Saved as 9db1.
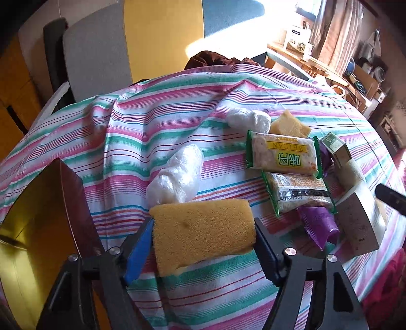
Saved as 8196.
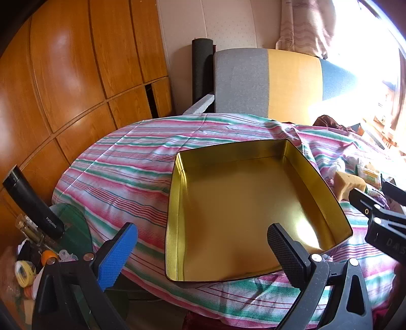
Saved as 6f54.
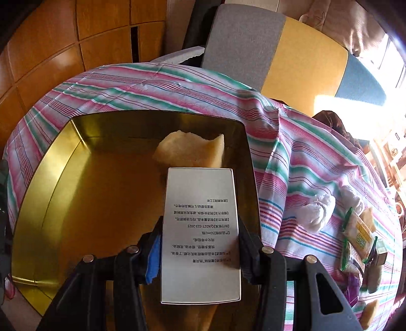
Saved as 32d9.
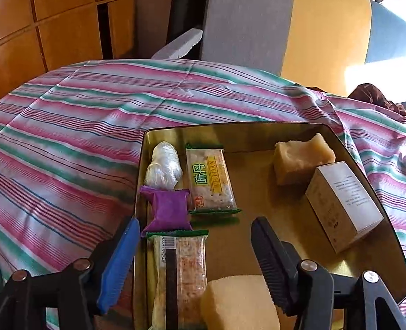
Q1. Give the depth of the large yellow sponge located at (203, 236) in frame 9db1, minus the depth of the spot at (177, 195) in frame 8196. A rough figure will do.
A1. -204 mm

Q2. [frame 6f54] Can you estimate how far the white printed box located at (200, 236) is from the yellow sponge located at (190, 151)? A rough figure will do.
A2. about 94 mm

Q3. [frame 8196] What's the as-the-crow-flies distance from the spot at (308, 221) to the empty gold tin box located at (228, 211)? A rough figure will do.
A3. about 154 mm

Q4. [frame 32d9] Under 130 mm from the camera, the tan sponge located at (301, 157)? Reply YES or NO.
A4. NO

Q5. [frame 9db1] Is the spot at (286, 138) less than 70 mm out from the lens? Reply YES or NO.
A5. NO

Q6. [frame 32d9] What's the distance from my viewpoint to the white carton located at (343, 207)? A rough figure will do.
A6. about 208 mm

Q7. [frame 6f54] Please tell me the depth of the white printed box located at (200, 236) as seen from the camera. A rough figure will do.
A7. about 94 mm

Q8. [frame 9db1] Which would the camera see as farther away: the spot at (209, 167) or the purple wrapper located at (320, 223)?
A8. the spot at (209, 167)

